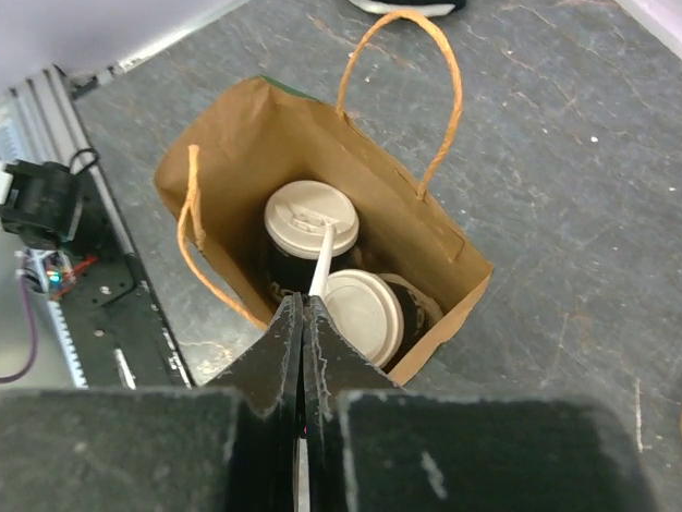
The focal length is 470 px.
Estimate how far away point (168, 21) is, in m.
0.743
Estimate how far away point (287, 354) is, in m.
0.094
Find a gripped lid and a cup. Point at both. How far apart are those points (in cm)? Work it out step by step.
Gripped lid: pixel (360, 300), depth: about 39.2 cm
Cup: pixel (308, 204), depth: about 44.7 cm
Difference in the image plane: about 9.5 cm
Depth difference = 44.7 - 39.2 = 5.5 cm
Total distance = sqrt(difference in the image plane^2 + depth difference^2) = sqrt(9.5^2 + 5.5^2) = 11.0 cm
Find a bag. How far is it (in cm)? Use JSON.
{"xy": [270, 138], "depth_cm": 38.7}
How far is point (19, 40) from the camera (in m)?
0.683
